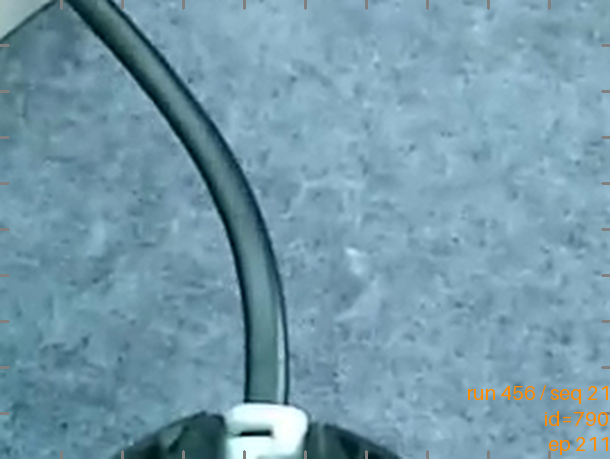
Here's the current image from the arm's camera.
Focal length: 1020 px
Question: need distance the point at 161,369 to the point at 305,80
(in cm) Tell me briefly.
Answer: About 5.9 cm apart.

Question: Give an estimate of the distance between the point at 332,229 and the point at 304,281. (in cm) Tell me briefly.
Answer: They're about 1.1 cm apart.

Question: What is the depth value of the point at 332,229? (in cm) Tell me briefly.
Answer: It's about 17.7 cm away.

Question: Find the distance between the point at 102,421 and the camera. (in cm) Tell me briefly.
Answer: The depth is 16.3 cm.

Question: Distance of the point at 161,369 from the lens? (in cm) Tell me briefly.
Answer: 16.7 cm.

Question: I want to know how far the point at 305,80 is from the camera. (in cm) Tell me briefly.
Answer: Looks like 18.6 cm.

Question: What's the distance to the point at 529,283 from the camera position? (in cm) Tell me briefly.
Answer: It's about 17.8 cm away.

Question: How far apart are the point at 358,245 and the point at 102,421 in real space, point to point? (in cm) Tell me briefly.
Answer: Estimated: 5.2 cm.

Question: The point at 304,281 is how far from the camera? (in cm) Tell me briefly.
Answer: 17.4 cm, roughly.

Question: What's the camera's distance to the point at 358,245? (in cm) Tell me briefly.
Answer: It's roughly 17.7 cm from the lens.

